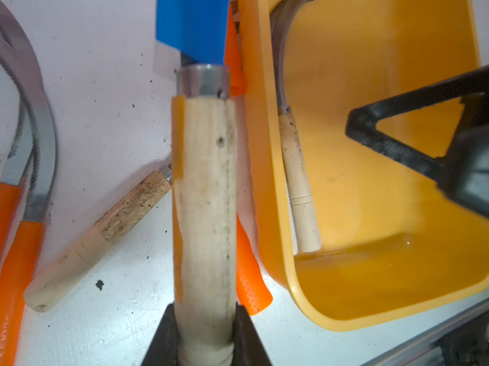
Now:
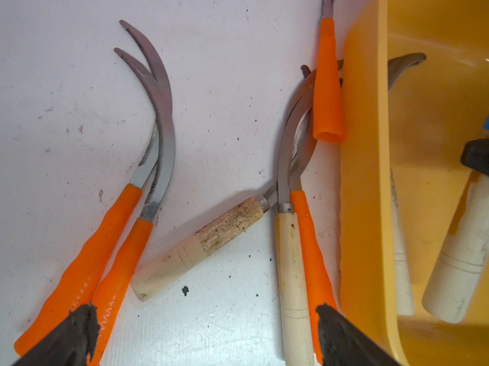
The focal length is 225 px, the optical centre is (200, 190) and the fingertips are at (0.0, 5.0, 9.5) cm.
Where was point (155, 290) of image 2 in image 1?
[55, 297]
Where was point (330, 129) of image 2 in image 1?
[232, 82]
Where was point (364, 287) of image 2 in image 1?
[271, 236]
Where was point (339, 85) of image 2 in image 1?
[235, 30]
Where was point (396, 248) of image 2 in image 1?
[300, 192]
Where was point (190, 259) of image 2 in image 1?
[92, 253]
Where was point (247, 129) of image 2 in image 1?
[142, 93]
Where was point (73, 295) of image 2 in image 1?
out of view
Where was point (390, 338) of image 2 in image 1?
[288, 279]
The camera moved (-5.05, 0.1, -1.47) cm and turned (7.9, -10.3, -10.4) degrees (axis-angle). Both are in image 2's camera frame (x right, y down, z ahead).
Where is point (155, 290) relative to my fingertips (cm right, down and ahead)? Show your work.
In image 1: (55, 297)
Lens distortion: small
Corrected for the turn = (55, 297) rotated by (-7.9, 10.3, 10.4) degrees = (81, 300)
Disparity in x = 81 - 155 = -74 px
Pixels from centre = 81 - 200 = -119 px
Depth = (focal length × move right - pixels from centre × move ahead) / disparity = (225 × (-5.05) - (-119) × (-1.47)) / (-74) = (-1136.25 - 174.93) / (-74) = -1311.18 / (-74) = 17.7 cm
Right of the camera ≈ -3.6 cm
Down from the camera ≈ 7.4 cm
From the fingertips = (right, down, depth) - fingertips = (-3.6, 7.4, 17.7) - (0.0, 5.0, 9.5) = (-3.6, 2.4, 8.2) cm
Would the fingertips close on that exact spot? no
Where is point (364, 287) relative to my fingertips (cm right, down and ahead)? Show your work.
In image 1: (271, 236)
Lens distortion: small
Corrected for the turn = (271, 236) rotated by (-7.9, 10.3, 10.4) degrees = (309, 292)
Disparity in x = 309 - 364 = -55 px
Pixels from centre = 309 - 200 = 109 px
Depth = (focal length × move right - pixels from centre × move ahead) / disparity = (225 × (-5.05) - 109 × (-1.47)) / (-55) = (-1136.25 - (-160.23)) / (-55) = -976.02 / (-55) = 17.7 cm
Right of the camera ≈ 12.9 cm
Down from the camera ≈ 7.2 cm
From the fingertips = (right, down, depth) - fingertips = (12.9, 7.2, 17.7) - (0.0, 5.0, 9.5) = (12.9, 2.2, 8.2) cm
Would the fingertips close on that exact spot? no
